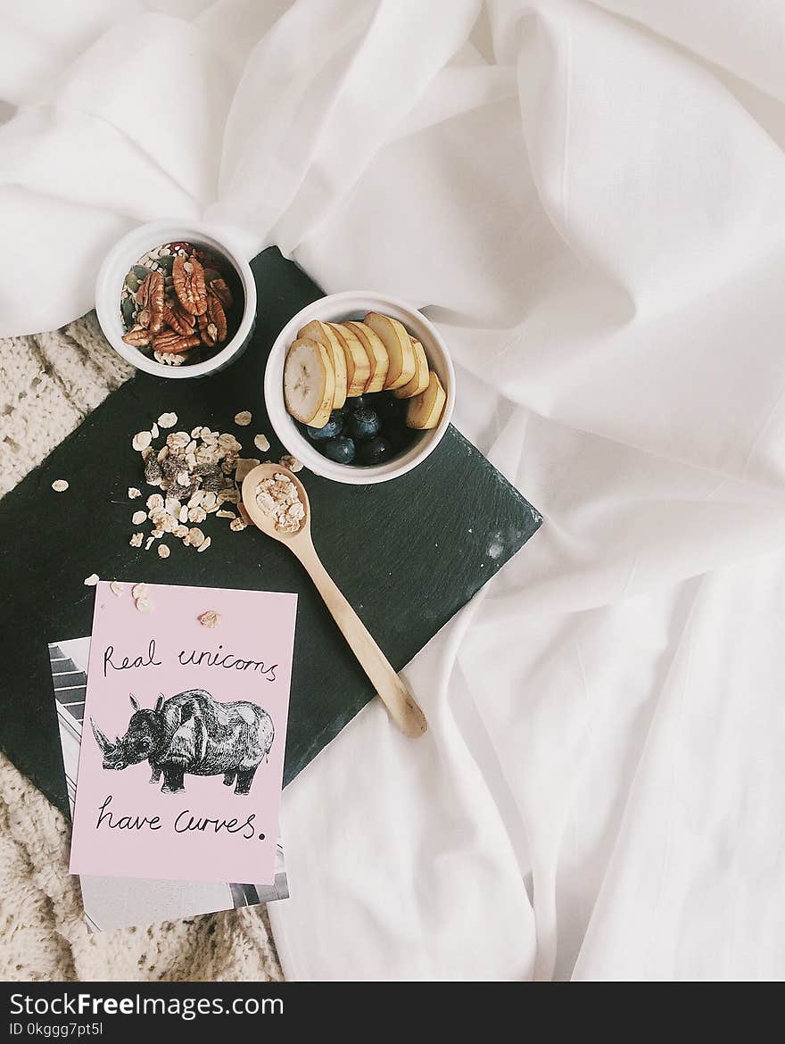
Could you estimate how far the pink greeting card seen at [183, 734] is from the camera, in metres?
About 0.576 metres.

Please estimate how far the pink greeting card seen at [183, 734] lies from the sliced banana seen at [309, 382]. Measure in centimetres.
About 19.5 centimetres.

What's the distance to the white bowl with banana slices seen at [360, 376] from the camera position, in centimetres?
About 51.6 centimetres.

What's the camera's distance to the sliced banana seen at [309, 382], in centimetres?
About 51.6 centimetres.

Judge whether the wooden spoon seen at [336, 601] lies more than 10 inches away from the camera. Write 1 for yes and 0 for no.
1

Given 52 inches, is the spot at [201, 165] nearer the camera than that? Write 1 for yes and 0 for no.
1

